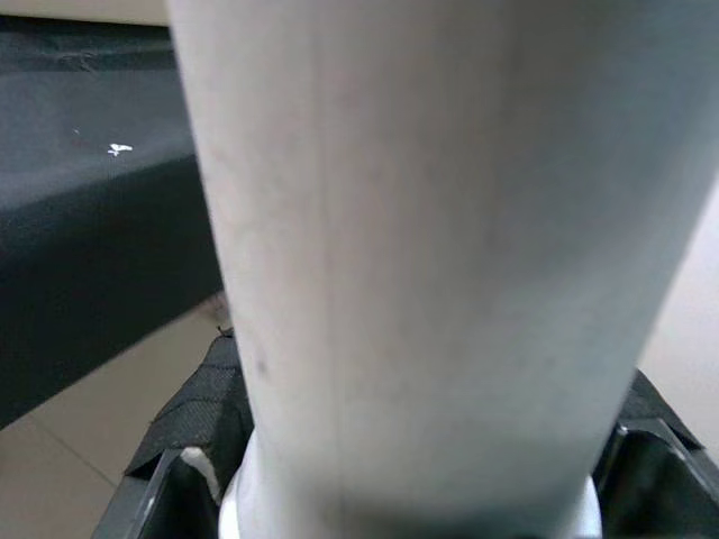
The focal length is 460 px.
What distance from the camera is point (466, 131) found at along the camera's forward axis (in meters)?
0.04

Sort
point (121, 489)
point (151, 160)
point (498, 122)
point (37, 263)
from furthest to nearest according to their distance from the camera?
point (151, 160), point (37, 263), point (121, 489), point (498, 122)

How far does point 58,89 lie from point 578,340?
237mm

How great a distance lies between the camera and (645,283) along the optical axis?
0.05 meters

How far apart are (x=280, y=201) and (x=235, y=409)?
4.0cm

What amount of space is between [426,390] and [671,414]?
0.04 m

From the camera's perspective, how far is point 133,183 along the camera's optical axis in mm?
190

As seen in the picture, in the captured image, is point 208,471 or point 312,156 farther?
point 208,471

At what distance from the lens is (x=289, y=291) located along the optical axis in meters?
0.05

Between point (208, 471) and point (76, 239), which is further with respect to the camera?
point (76, 239)

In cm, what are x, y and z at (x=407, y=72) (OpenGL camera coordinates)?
(0.3, 1.6, -3.6)

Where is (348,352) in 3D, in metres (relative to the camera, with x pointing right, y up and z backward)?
(-0.002, -0.009, -0.048)

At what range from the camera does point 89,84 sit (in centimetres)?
21.0

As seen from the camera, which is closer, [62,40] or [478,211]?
[478,211]

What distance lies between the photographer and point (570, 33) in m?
0.03

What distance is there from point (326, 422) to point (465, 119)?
37mm

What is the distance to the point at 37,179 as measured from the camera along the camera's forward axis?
17.1cm

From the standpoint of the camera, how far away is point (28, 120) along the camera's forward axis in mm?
185

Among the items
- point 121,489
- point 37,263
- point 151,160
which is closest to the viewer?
point 121,489

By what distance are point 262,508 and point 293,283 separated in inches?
1.29

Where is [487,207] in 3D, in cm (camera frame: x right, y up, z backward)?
(1.1, 0.6, -4.0)

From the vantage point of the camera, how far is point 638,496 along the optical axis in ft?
0.21

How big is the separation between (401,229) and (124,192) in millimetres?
179
